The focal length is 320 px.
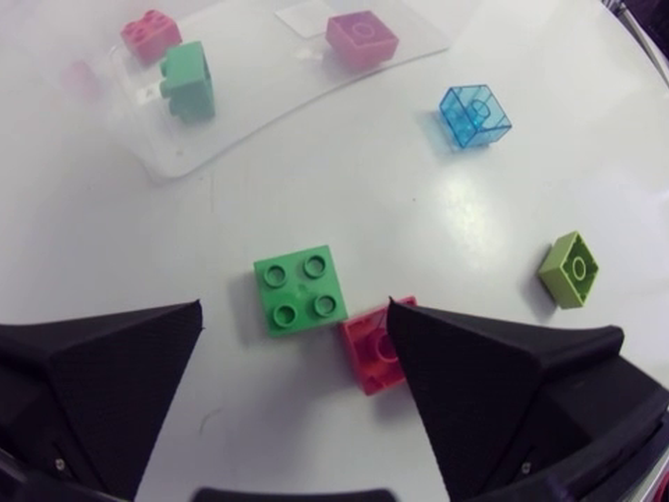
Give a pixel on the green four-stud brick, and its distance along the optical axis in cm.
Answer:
[300,292], 12.3 cm

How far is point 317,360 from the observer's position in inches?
5.39

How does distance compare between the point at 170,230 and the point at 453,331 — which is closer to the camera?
the point at 453,331

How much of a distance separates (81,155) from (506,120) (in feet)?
0.840

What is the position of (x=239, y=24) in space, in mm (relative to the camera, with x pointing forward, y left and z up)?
(173, 63, 159)

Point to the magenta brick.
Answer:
(361, 35)

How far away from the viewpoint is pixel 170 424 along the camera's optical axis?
4.71 inches

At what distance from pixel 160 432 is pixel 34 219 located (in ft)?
0.482

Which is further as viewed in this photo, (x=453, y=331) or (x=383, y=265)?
(x=383, y=265)

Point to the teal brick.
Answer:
[188, 78]

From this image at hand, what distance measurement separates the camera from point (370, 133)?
0.540 ft

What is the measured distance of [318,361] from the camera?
0.449ft

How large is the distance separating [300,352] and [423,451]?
0.084 metres

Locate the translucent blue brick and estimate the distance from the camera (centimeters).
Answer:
(474,115), 15.3 centimeters

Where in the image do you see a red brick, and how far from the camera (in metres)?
(375, 350), 0.120 metres

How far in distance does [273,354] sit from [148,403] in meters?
0.072

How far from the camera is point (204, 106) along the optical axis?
0.475 feet

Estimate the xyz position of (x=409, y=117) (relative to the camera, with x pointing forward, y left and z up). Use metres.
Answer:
(0.171, -0.046, 0.077)

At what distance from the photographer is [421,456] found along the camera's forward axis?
133mm

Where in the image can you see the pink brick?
(151, 29)

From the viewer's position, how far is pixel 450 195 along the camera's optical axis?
0.163 m

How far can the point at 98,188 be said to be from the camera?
137mm

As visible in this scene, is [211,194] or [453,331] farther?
[211,194]
